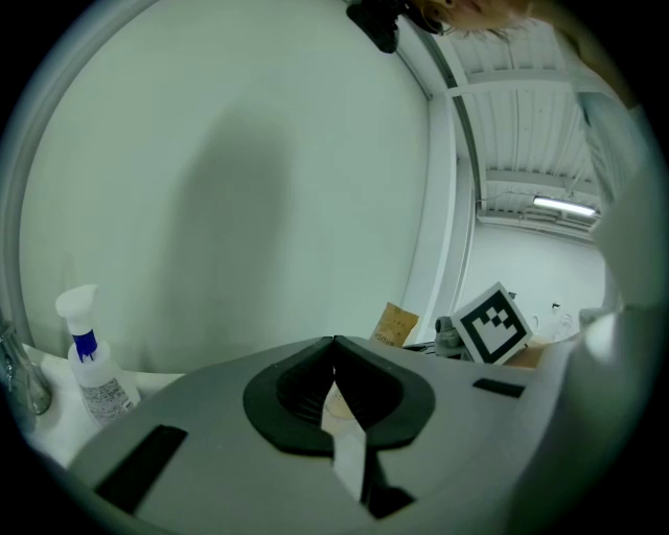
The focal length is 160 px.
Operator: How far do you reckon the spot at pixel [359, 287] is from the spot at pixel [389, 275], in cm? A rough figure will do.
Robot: 22 cm.
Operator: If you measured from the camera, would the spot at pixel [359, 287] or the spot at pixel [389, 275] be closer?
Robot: The spot at pixel [359, 287].
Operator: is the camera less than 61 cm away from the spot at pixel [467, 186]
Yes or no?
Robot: No.
